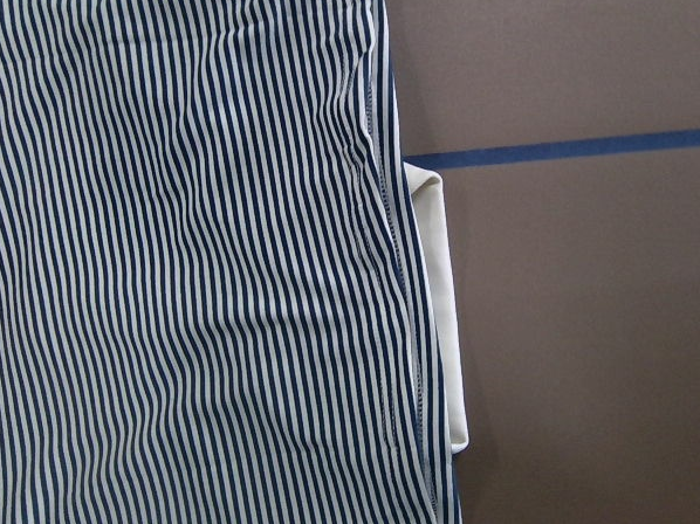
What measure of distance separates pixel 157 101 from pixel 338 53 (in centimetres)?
11.0

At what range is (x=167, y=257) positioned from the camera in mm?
326

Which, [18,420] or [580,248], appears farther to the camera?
[18,420]

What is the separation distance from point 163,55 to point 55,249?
0.441ft

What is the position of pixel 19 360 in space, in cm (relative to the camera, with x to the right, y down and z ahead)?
(-20.4, 6.1, 33.5)

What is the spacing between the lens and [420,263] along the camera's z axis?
307 mm

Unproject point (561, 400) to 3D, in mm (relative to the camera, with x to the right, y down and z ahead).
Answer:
(123, 81, 313)

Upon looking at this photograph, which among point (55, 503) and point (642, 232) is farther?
point (55, 503)

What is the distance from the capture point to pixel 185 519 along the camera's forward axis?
322 mm

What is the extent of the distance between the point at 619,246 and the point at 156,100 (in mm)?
282

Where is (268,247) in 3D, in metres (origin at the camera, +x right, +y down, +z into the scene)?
(-0.047, -0.009, 0.316)

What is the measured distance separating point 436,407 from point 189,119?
0.218 m

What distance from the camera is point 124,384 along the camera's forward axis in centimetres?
32.7

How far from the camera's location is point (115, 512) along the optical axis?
0.327 metres

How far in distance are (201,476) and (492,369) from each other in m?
0.183

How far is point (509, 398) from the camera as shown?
31.5 centimetres

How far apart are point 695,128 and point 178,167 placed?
0.981 ft

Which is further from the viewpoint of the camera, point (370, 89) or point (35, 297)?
point (35, 297)

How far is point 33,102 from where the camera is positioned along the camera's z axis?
33.2 cm

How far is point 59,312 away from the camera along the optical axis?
331mm

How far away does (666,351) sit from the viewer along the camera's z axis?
1.007ft
